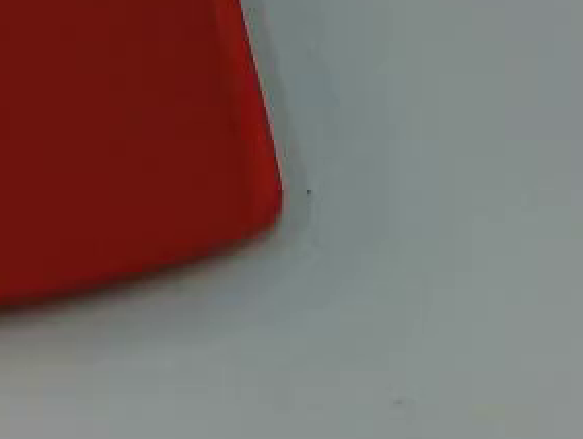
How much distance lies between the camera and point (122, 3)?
617 mm

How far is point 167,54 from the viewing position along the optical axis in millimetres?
590

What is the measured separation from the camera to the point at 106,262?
1.578ft

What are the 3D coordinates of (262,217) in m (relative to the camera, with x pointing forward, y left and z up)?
(0.501, 0.012, 0.001)

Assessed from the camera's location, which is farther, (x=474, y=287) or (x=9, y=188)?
(x=9, y=188)

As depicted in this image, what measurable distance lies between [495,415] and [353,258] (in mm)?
90

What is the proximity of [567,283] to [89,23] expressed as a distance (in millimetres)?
263

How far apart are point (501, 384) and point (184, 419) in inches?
4.60

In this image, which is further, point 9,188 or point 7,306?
point 9,188

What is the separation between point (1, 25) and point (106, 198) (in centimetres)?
13.2

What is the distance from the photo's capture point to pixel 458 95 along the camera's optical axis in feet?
1.854

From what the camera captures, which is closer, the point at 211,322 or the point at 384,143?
the point at 211,322

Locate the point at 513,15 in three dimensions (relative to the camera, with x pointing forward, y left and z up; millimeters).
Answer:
(602, -104, 96)

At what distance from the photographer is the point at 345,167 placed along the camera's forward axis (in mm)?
539

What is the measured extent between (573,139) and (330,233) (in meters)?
0.116

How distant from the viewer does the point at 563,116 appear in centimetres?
55.4

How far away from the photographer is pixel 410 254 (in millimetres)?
504

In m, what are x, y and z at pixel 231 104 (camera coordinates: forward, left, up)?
(0.565, 0.027, 0.052)

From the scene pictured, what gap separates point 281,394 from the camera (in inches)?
18.15

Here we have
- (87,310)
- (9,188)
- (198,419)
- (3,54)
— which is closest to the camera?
(198,419)

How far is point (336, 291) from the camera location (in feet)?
1.616

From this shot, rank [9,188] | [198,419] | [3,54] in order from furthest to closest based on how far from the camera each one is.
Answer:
[3,54], [9,188], [198,419]

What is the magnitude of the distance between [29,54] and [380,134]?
17.3 centimetres
